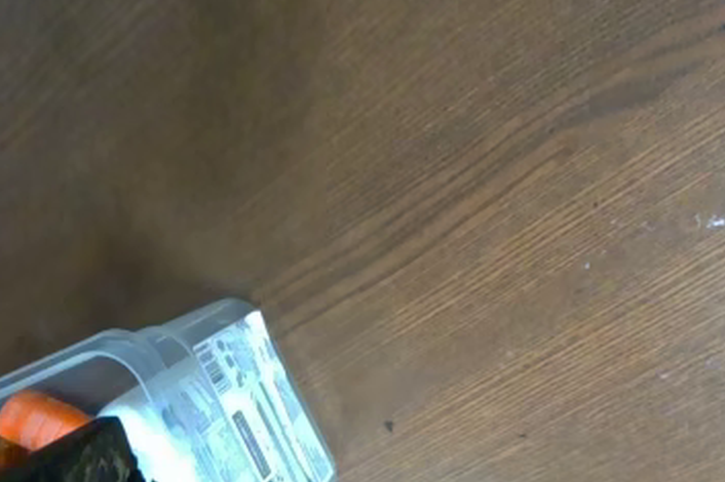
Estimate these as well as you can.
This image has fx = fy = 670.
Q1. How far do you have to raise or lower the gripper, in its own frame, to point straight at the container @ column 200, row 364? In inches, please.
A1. down: 4

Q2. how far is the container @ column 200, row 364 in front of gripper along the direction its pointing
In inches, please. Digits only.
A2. 6

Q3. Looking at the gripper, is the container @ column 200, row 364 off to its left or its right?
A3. left

